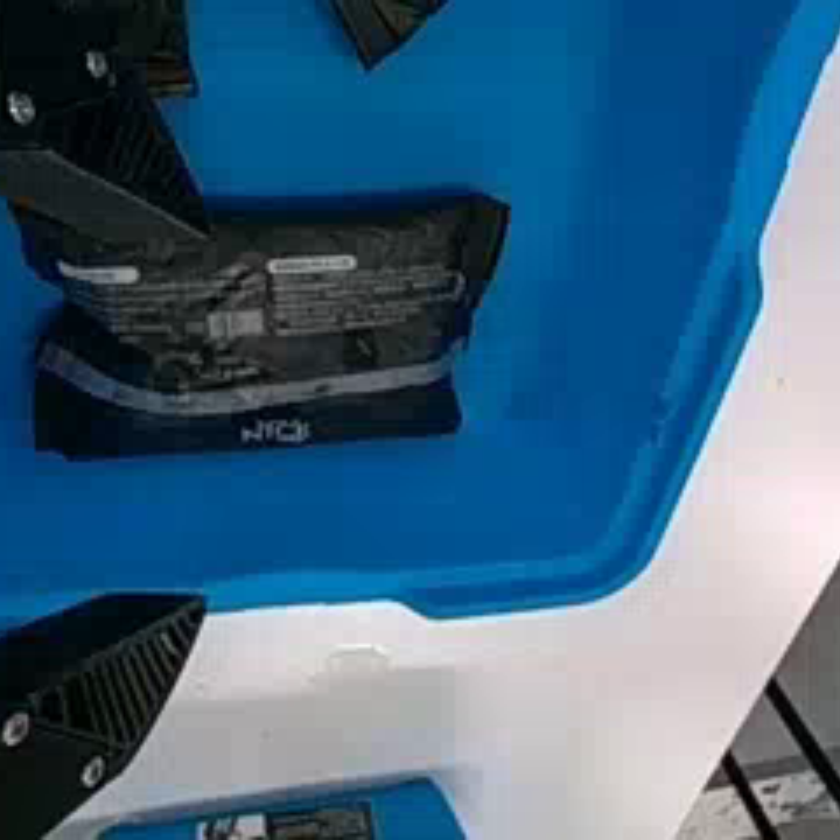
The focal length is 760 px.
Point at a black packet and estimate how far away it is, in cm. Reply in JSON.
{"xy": [271, 337], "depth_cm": 21.4}
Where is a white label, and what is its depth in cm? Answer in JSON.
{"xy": [295, 264], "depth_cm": 20.7}
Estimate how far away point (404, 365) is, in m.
0.239
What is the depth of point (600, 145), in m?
0.236
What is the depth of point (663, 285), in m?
0.216
